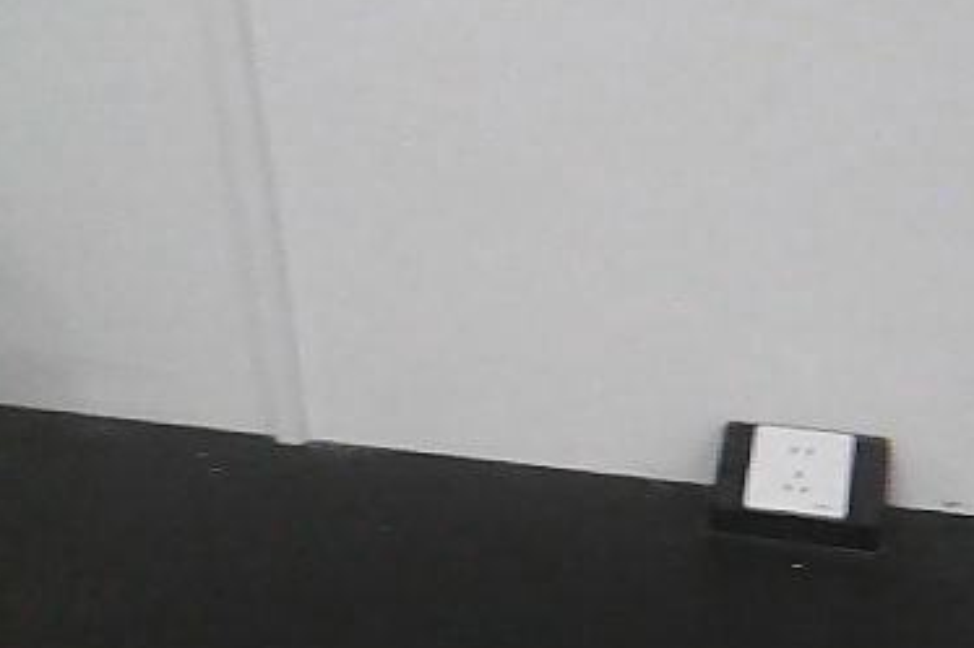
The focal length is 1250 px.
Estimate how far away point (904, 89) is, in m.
0.985
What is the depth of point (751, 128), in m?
1.015
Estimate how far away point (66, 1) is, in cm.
106.7
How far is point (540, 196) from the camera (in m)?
1.066
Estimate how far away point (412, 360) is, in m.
1.147
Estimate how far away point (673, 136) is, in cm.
102.8
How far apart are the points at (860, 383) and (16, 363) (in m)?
0.815
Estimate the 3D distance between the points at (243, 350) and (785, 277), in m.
0.511
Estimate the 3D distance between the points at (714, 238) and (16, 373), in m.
0.706
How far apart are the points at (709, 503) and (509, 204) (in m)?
0.308
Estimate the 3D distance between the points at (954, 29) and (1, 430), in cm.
97.7
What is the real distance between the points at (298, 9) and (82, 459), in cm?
51.0
